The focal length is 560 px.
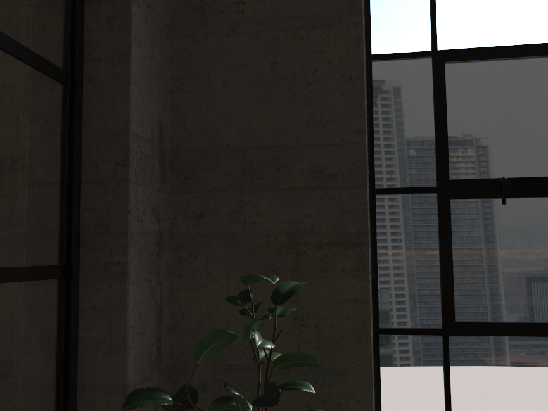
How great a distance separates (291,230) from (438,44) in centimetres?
108

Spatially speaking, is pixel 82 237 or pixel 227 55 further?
pixel 227 55

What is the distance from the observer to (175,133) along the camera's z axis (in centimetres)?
266

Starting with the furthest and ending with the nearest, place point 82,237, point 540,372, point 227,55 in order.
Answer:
point 227,55
point 540,372
point 82,237

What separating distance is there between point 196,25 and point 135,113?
67 centimetres

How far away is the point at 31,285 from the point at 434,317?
1.65m

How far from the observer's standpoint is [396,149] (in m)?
2.56

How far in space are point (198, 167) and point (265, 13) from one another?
31.1 inches

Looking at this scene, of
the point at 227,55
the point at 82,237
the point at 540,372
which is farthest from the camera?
the point at 227,55

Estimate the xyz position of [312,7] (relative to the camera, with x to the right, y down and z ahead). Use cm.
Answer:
(18, -92, 261)

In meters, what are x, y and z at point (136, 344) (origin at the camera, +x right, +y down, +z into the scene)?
(-0.55, 0.55, 2.23)

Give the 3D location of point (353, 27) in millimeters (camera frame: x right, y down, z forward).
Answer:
(361, -813, 2567)

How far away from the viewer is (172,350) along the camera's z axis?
257 centimetres

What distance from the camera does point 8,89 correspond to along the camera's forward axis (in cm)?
185

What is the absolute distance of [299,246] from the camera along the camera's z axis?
2522 mm

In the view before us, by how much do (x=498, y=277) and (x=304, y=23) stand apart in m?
1.43

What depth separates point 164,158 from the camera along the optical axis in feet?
8.52

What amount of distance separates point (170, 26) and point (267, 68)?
53 centimetres

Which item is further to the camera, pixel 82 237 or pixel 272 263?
pixel 272 263

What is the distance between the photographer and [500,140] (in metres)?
2.49

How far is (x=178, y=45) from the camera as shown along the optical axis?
2695 mm

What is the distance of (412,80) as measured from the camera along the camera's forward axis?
2577 millimetres

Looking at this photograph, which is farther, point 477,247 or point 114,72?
point 477,247
